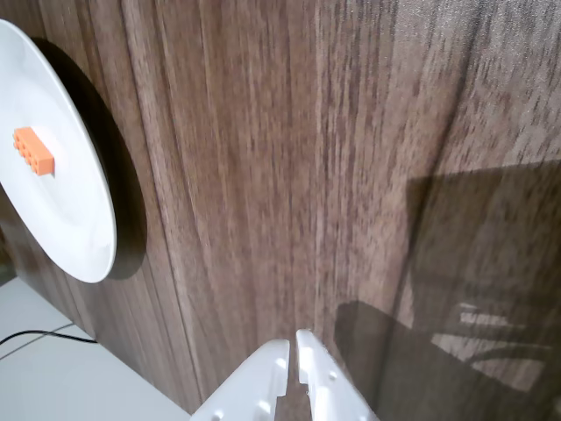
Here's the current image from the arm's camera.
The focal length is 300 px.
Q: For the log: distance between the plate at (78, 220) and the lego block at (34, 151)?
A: ~0.055 meters
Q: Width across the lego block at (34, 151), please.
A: 0.017 meters wide.
